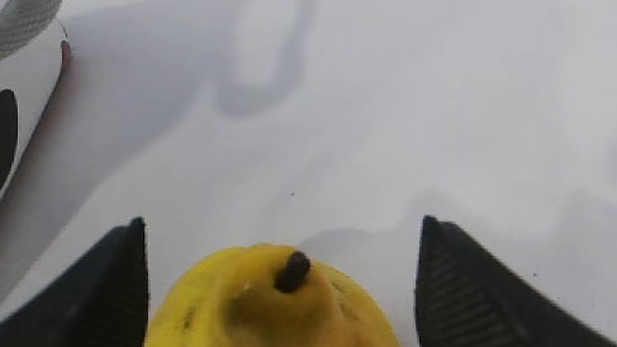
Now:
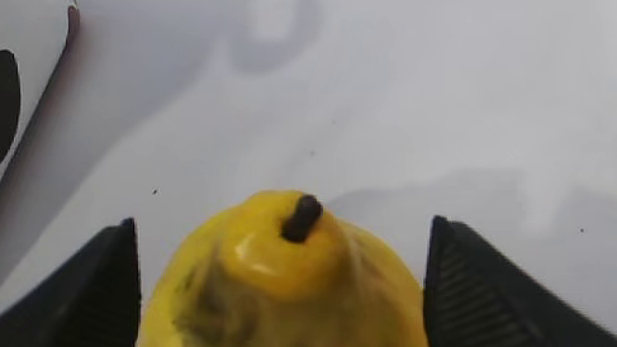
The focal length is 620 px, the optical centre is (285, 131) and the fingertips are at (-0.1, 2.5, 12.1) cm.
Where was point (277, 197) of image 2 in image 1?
[271, 251]
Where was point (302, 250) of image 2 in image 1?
[292, 299]
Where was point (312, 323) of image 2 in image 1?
out of view
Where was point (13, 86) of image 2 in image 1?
[12, 122]
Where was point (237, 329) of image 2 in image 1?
out of view
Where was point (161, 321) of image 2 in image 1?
out of view
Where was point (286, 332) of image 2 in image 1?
out of view
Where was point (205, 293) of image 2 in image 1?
[203, 332]
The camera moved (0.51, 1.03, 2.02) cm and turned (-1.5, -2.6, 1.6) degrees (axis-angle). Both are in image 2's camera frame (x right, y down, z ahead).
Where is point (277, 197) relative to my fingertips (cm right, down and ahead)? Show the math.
Same point in image 1: (271, 251)
Lens distortion: small
Corrected for the turn = (271, 251) rotated by (1.5, 2.6, -1.6) degrees = (302, 234)
Disparity in y = 234 - 197 = 37 px
Pixels from centre = 234 - 131 = 103 px
Depth = (focal length * move down - pixels from centre * move ahead) / disparity = (620 * 1.03 - 103 * 2.02) / 37 = (638.6 - 208.06) / 37 = 430.54 / 37 = 11.6 cm
Right of the camera = (x - centre x) * depth / focal length = (277 - 285) * 11.6 / 620 = -0.1 cm
Down from the camera = (y - centre y) * depth / focal length = (197 - 131) * 11.6 / 620 = 1.2 cm
Offset = (right, down, depth) - fingertips = (-0.1, 1.2, 11.6) - (-0.1, 2.5, 12.1) = (0.0, -1.3, -0.5) cm
Between the fingers? maybe
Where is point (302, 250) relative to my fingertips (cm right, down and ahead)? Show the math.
Same point in image 1: (292, 299)
Lens distortion: small
Corrected for the turn = (292, 299) rotated by (1.5, 2.6, -1.6) degrees = (324, 281)
Disparity in y = 281 - 250 = 31 px
Pixels from centre = 281 - 131 = 150 px
Depth = (focal length * move down - pixels from centre * move ahead) / disparity = (620 * 1.03 - 150 * 2.02) / 31 = (638.6 - 303) / 31 = 335.6 / 31 = 10.8 cm
Right of the camera = (x - centre x) * depth / focal length = (302 - 285) * 10.8 / 620 = 0.3 cm
Down from the camera = (y - centre y) * depth / focal length = (250 - 131) * 10.8 / 620 = 2.1 cm
Offset = (right, down, depth) - fingertips = (0.3, 2.1, 10.8) - (-0.1, 2.5, 12.1) = (0.4, -0.4, -1.3) cm
Between the fingers? yes
